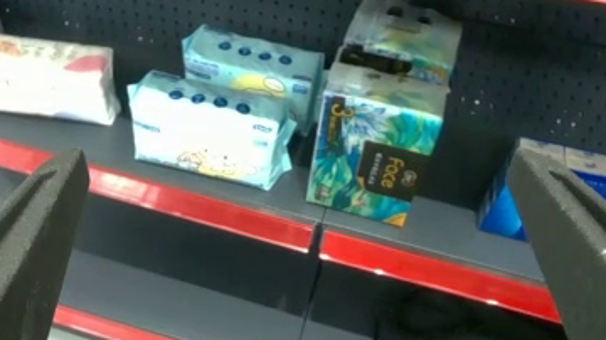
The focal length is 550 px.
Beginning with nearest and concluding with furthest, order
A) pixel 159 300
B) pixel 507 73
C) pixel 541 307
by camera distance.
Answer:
pixel 541 307
pixel 507 73
pixel 159 300

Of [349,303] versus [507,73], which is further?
[349,303]

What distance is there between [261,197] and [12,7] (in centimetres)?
58.4

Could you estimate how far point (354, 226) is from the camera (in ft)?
2.367

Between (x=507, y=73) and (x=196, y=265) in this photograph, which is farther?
(x=196, y=265)

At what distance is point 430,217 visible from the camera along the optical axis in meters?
0.750

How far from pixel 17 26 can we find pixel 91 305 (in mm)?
525

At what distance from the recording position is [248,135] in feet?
2.268

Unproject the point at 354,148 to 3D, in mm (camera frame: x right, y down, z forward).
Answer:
(59, -24, 651)

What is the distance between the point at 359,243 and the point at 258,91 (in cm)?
25.5

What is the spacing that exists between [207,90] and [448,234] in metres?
0.371

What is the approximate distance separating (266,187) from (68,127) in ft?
1.007

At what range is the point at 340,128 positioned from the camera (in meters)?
0.634

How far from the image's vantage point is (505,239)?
74.0cm

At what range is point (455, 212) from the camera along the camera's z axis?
30.04 inches

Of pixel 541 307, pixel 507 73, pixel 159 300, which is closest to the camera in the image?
pixel 541 307

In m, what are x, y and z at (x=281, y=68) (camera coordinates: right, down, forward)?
(-0.030, -0.142, 0.778)

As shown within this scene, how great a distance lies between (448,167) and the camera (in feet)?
2.699

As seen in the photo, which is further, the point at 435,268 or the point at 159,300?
the point at 159,300

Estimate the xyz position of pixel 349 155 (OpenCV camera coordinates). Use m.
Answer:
(0.054, -0.016, 0.662)

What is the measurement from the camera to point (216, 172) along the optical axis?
734mm

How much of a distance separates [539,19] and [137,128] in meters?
0.548

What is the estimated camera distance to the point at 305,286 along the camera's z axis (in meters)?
1.068
